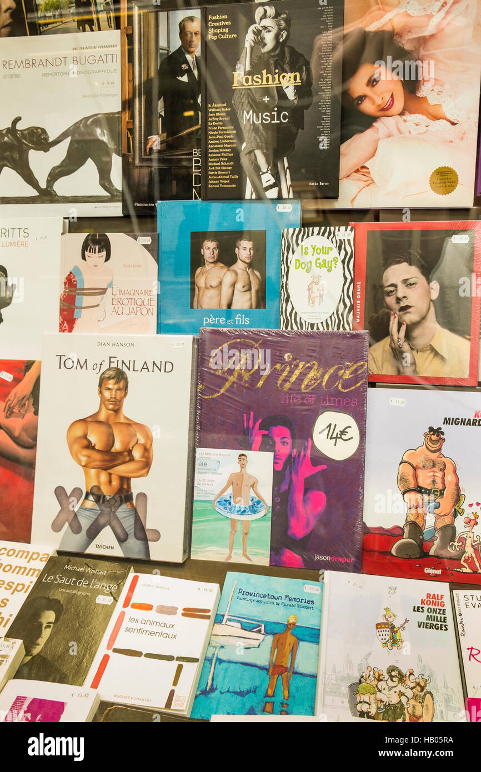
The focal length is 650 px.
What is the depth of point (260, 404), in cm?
91.7
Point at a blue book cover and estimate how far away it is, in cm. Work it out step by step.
Location: (262, 648)
Edge pixels: (238, 713), (287, 579)
Span in the image = sqrt((287 - 238)^2 + (713 - 579)^2) = 143 px
Physical span: about 17.5 cm
Depth = focal length * physical span / span in the image = 650 * 17.5 / 143 = 79.5 cm
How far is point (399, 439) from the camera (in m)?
0.901
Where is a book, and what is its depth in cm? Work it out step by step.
Location: (292, 439)
Edge pixels: (279, 564), (281, 332)
Span in the image = sqrt((281 - 279)^2 + (564 - 332)^2) = 232 px
Physical span: about 32.5 cm
Depth = focal length * physical span / span in the image = 650 * 32.5 / 232 = 91.1 cm
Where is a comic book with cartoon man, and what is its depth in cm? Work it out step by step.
Location: (387, 651)
Edge pixels: (345, 574), (427, 722)
Span in the image = sqrt((427 - 345)^2 + (722 - 574)^2) = 169 px
Physical span: about 20.4 cm
Depth = focal length * physical span / span in the image = 650 * 20.4 / 169 = 78.5 cm
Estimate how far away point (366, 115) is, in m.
0.906
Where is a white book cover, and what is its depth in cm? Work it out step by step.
Location: (115, 445)
Edge pixels: (112, 555), (116, 336)
Span in the image = sqrt((116 - 112)^2 + (555 - 336)^2) = 219 px
Physical span: about 32.0 cm
Depth = focal length * physical span / span in the image = 650 * 32.0 / 219 = 95.0 cm
